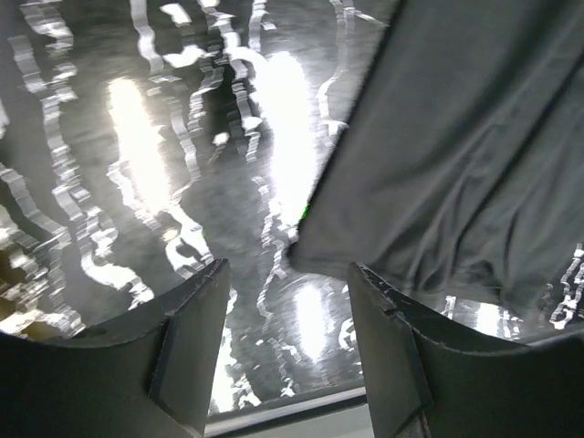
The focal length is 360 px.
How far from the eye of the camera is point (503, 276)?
0.324 metres

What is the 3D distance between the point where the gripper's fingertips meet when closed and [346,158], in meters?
0.114

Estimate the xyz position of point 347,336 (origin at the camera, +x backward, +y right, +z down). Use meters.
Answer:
(-0.320, 0.048, 0.103)

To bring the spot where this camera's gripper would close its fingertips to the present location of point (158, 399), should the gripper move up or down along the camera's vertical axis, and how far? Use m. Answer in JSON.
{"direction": "down", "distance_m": 0.017}

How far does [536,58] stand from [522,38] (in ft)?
0.061

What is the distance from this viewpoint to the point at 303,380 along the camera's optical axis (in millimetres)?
338

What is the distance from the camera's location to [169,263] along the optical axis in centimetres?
24.8

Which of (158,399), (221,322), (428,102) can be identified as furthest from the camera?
(428,102)

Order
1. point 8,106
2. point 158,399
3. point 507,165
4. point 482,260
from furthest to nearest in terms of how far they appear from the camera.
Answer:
1. point 482,260
2. point 507,165
3. point 8,106
4. point 158,399

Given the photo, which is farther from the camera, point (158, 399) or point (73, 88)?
point (73, 88)

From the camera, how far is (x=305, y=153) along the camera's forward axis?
0.757 feet

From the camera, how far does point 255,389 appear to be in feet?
1.081

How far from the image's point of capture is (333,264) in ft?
0.911

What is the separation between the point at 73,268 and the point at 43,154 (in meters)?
0.078

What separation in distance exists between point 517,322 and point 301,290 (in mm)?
243

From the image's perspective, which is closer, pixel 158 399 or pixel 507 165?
pixel 158 399

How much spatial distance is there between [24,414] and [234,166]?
0.633 ft

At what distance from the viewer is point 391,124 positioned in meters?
0.233

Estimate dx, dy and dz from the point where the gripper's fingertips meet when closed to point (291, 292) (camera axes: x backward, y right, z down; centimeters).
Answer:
(-13.4, 0.0, 3.6)

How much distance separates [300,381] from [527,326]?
245 millimetres

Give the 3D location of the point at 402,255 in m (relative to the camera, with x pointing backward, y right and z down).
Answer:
(-0.288, 0.089, 0.027)

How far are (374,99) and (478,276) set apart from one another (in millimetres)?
195

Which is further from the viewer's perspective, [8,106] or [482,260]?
[482,260]

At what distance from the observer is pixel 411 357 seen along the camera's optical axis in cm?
7.3

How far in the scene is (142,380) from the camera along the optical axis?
0.211ft

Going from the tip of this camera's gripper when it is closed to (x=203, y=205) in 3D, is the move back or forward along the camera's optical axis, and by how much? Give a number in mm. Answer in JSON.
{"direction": "forward", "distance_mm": 84}

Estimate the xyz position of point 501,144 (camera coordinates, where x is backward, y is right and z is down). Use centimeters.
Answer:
(-25.7, 15.2, -5.7)
